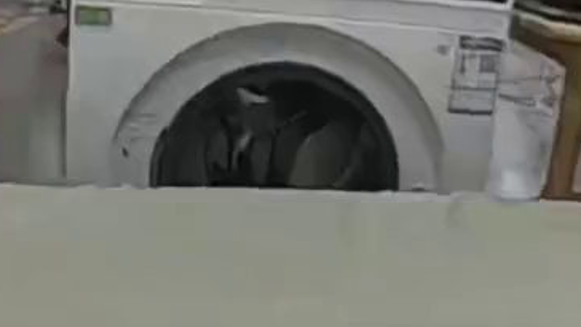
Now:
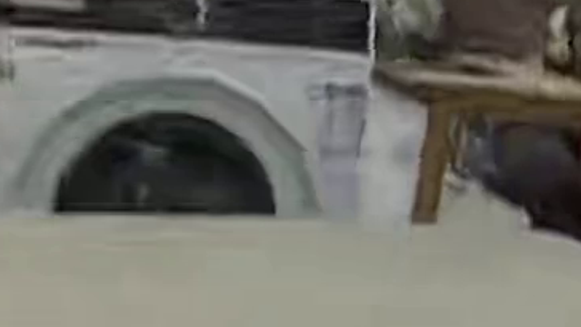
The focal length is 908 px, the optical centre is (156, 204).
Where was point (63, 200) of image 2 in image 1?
[162, 158]
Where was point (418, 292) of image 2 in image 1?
out of view
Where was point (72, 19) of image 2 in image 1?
out of view
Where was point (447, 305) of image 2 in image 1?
out of view
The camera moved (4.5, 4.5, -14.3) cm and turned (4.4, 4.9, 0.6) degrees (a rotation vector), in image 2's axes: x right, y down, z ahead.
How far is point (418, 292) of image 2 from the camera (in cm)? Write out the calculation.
In image 1: out of view, so can't triangulate
Estimated depth ≈ 85.3 cm
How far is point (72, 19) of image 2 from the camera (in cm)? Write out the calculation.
In image 1: out of view, so can't triangulate
Estimated depth ≈ 129.5 cm
